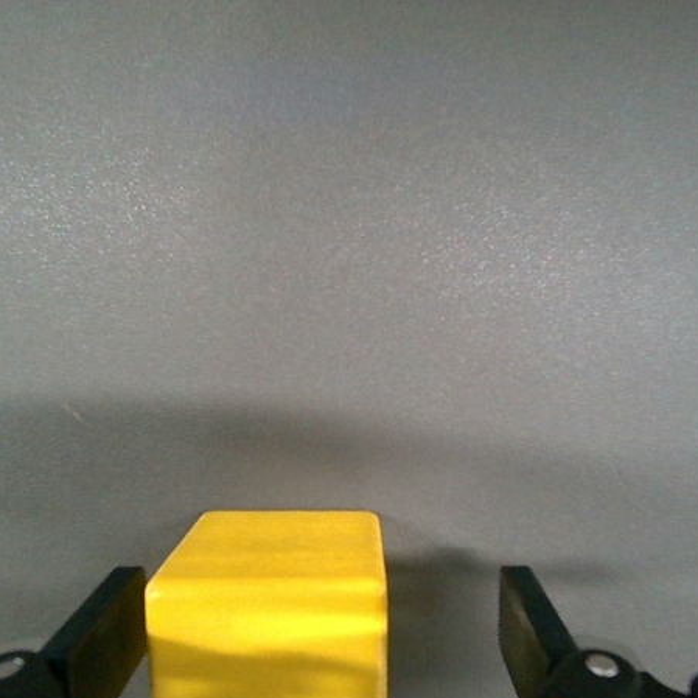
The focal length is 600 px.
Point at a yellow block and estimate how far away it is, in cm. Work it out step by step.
Position in the image: (269, 602)
Edges: (148, 628), (386, 628)
Size in the image = 386 − 148 = 238 px
True size ≈ 4.7 cm
Depth = focal length × true size ÷ size in the image = 600 × 4.7 ÷ 238 = 11.8 cm
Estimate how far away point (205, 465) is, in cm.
17.0
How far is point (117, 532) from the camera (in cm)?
17.0
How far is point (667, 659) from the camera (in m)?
0.18
